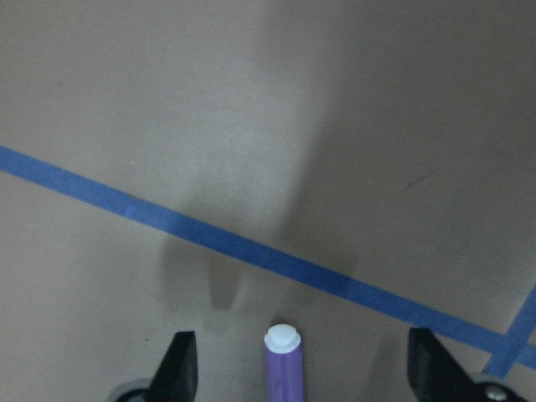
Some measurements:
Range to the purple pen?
About 6.3 inches

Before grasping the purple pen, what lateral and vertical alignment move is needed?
0.3 inches left, 0.1 inches up

